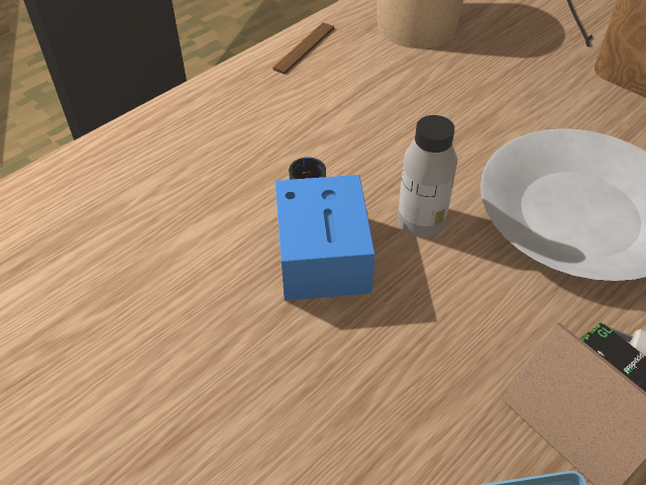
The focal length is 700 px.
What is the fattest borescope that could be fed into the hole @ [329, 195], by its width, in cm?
1.2 cm.

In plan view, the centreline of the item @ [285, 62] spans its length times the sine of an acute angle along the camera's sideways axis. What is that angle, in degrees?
32 deg.

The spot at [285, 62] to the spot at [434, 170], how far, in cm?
29.4 cm.

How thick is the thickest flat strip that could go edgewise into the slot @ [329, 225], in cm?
0.7 cm.

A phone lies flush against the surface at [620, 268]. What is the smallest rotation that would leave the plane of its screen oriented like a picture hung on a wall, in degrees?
60 deg.

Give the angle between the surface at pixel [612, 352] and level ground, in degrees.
0 deg.

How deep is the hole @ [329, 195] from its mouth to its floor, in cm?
0.4 cm.

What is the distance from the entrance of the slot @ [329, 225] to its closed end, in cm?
0.4 cm.

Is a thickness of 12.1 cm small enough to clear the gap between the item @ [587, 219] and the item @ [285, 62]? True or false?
True.

